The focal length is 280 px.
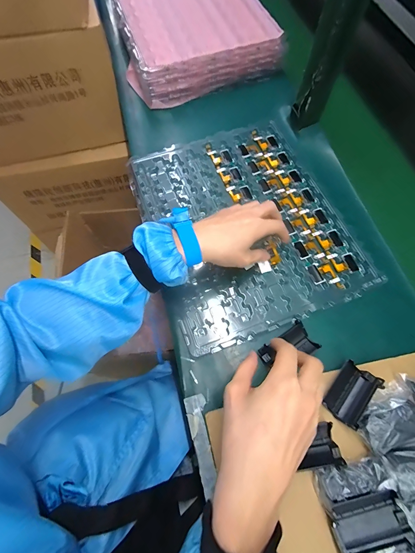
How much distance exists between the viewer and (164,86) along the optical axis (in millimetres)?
535

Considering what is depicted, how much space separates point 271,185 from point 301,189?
0.171 feet

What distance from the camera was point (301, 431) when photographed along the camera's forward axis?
23.5 centimetres

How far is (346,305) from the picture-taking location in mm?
401

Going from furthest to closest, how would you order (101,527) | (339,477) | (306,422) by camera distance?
(101,527) > (339,477) > (306,422)

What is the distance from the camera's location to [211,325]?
393mm

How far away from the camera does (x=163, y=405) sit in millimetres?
505

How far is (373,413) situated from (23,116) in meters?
0.89

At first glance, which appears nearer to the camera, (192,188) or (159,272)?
(159,272)

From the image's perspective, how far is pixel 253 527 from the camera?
0.689 feet

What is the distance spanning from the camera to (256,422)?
0.23 m

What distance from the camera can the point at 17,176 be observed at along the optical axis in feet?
2.45

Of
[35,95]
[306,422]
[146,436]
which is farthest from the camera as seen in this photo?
[35,95]

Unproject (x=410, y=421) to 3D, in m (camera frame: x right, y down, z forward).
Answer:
(0.233, 0.166, 0.315)

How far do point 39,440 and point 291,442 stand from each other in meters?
0.37

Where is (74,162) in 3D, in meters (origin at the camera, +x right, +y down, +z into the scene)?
(-0.368, -0.316, 0.764)

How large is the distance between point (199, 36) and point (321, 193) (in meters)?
0.42

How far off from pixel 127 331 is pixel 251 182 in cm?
32.3

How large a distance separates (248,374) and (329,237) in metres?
0.27

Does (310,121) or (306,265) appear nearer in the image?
(306,265)

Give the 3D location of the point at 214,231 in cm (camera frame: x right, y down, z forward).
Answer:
(0.9, -5.5, 34.0)

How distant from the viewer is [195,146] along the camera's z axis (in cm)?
50.9

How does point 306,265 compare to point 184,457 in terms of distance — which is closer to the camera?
point 306,265
